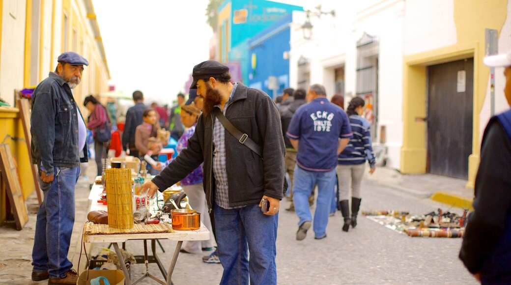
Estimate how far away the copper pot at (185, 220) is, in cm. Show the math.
Endpoints: (171, 219), (200, 219)
Actual size ≈ 20.1 cm
Size in the image = 200 - 171 = 29 px
Focal length ≈ 530 px
Depth = focal length · actual size / size in the image = 530 · 20.1 / 29 = 367.3 cm
